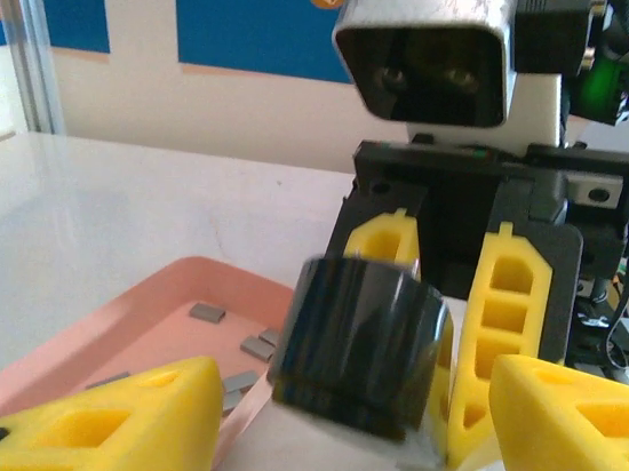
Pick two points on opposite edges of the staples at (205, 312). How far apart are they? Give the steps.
Actual size ≈ 2.6 cm
Edges: (191, 308), (222, 317)
Apparent size = √((222 - 191)² + (317 - 308)²) = 32 px
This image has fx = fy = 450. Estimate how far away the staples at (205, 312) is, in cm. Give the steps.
Depth = focal length × actual size / apparent size = 450 × 2.6 / 32 = 36.6 cm
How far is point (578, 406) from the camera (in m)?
0.069
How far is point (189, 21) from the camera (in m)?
0.683
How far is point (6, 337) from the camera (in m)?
0.331
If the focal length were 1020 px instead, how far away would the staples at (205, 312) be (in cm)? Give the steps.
Depth = focal length × actual size / apparent size = 1020 × 2.6 / 32 = 82.9 cm
